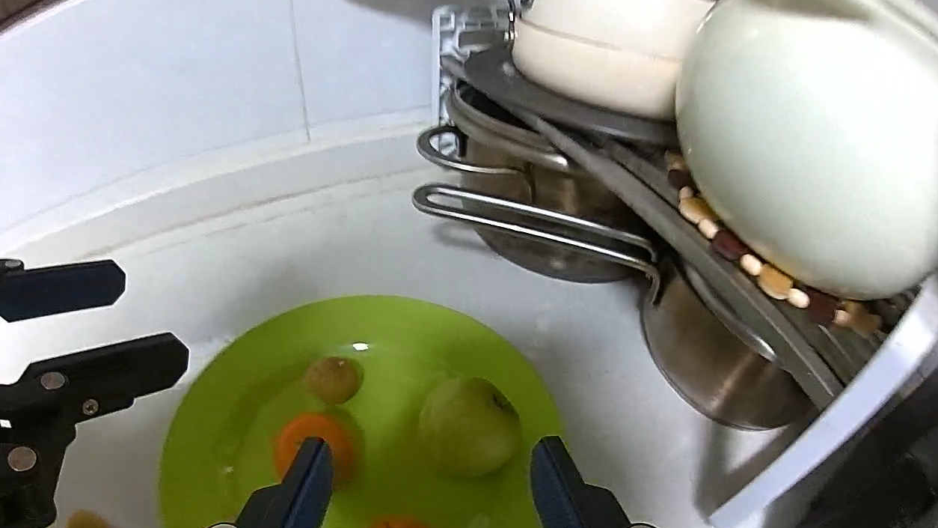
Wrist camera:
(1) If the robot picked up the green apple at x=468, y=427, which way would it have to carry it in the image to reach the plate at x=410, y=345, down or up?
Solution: up
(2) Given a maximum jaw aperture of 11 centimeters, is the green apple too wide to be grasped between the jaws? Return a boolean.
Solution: false
